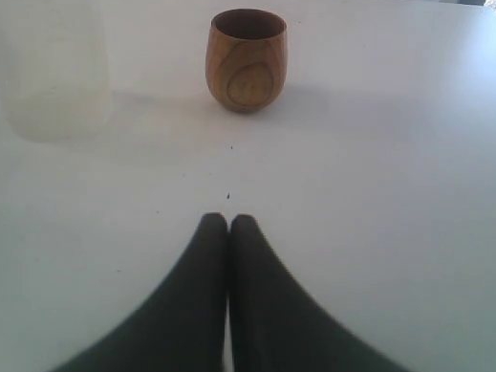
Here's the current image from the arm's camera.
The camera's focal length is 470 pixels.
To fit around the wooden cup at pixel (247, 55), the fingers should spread 7.6 centimeters.
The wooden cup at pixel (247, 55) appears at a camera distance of 41.7 centimeters.
